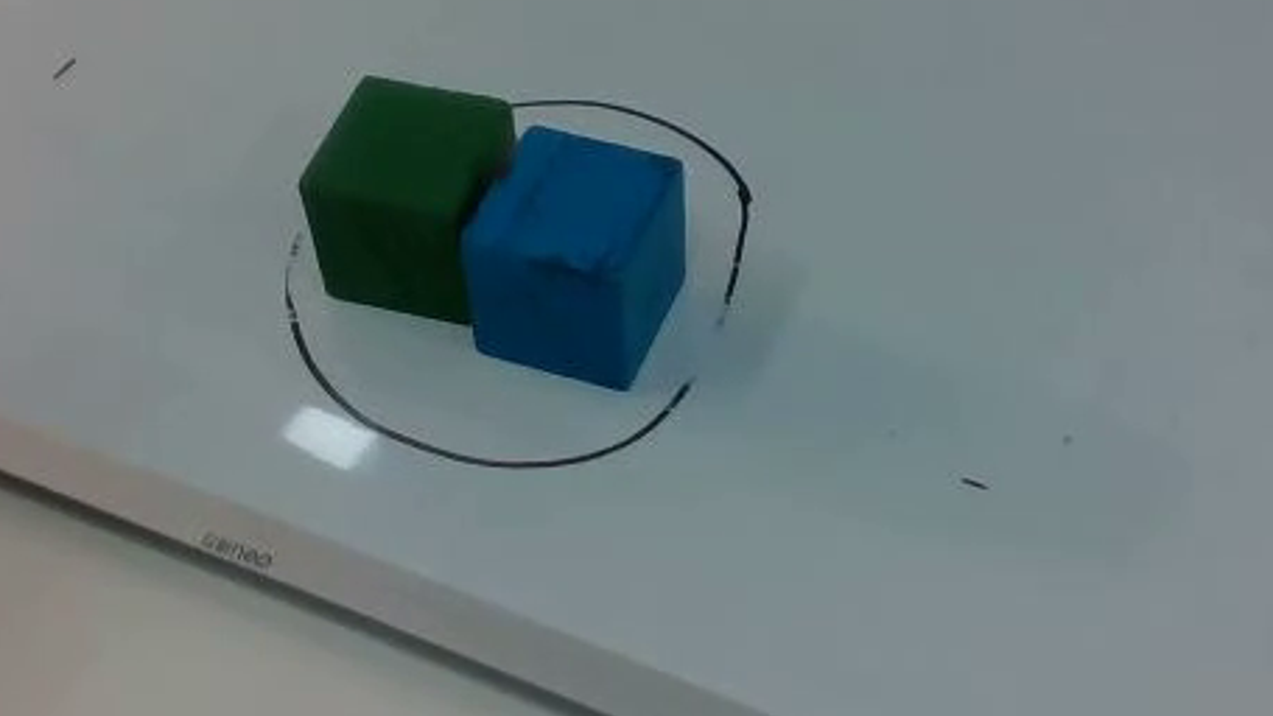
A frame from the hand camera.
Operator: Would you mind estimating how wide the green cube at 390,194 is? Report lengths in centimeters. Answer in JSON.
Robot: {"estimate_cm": 5.0}
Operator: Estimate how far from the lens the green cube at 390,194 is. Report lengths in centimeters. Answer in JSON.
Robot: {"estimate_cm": 47.8}
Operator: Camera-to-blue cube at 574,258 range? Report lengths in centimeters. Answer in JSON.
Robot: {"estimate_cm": 45.6}
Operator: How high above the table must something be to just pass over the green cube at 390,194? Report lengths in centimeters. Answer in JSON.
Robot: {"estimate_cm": 5.6}
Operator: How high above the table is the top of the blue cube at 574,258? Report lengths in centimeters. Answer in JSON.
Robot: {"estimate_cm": 5.7}
